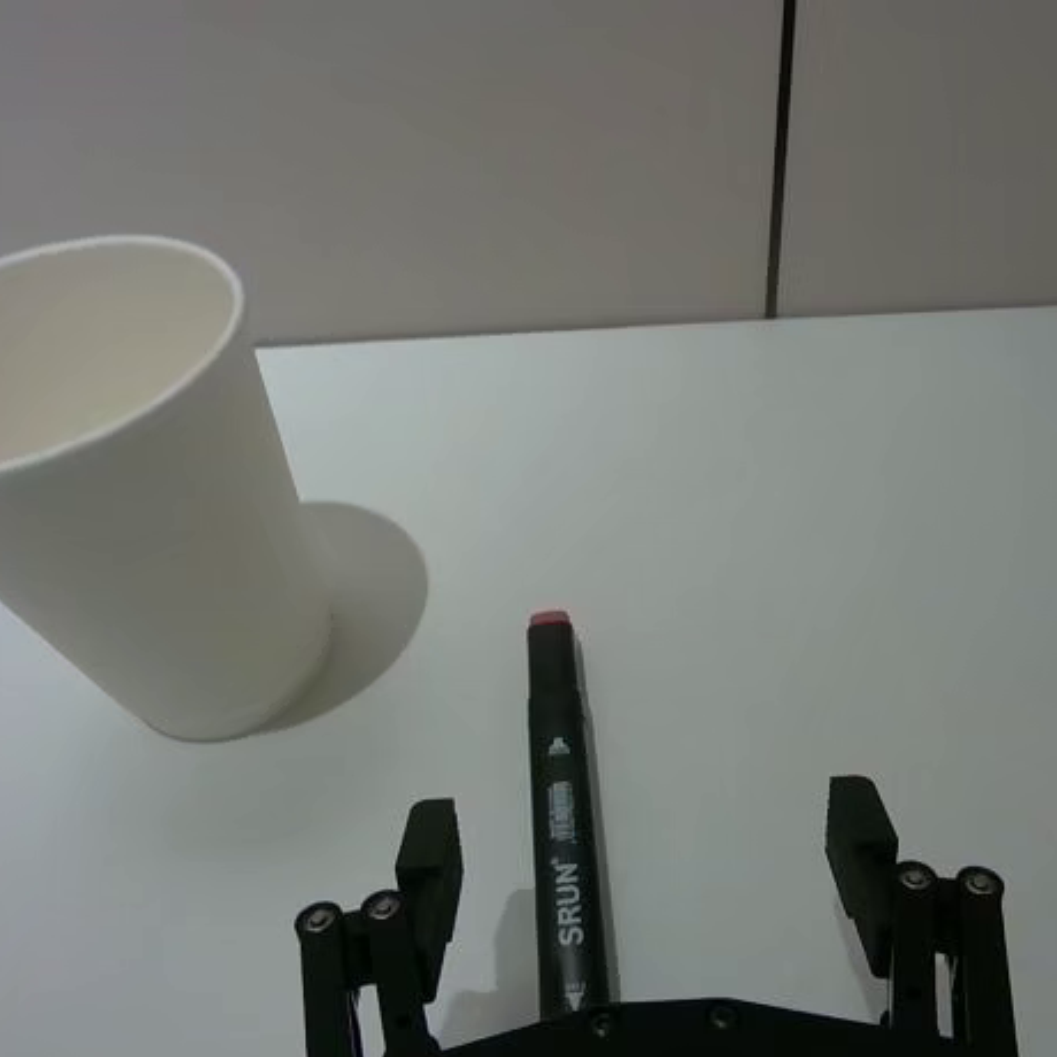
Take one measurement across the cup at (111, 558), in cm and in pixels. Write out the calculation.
True span ≈ 12.2 cm
Endpoints: (27, 250), (159, 729)
Apparent span = sqrt((159 - 27)^2 + (729 - 250)^2) = 497 px
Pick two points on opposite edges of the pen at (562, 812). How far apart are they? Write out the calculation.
True span ≈ 1.3 cm
Endpoints: (534, 815), (591, 810)
Apparent span = sqrt((591 - 534)^2 + (815 - 810)^2) = 57 px
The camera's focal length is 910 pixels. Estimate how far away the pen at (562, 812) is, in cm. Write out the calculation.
Distance = focal length * true span / apparent span = 910 * 1.3 / 57 = 20.8 cm
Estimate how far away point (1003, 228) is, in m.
0.334
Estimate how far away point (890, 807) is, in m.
0.220
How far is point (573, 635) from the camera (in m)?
0.250
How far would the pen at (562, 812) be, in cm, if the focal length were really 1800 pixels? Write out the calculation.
Distance = focal length * true span / apparent span = 1800 * 1.3 / 57 = 41.1 cm
